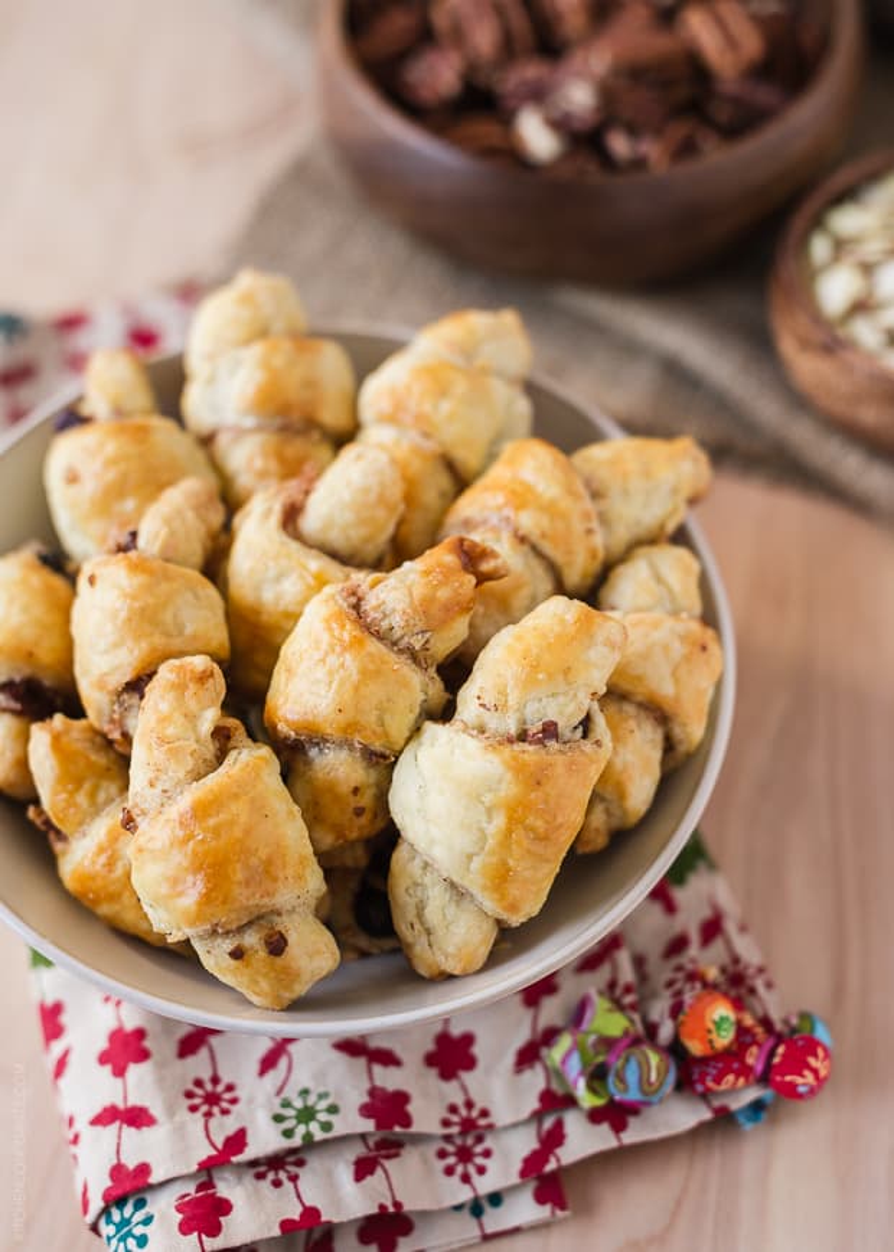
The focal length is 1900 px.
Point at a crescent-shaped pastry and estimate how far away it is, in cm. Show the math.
Position in the image: (501, 786)
Edge pixels: (420, 971), (578, 602)
Size in the image = √((578 - 420)² + (971 - 602)²) = 401 px
Actual size ≈ 6.3 cm
Distance from the camera = focal length × actual size / size in the image = 1900 × 6.3 / 401 = 29.9 cm
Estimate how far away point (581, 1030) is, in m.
0.338
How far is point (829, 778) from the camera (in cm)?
39.0
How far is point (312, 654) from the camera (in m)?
0.301
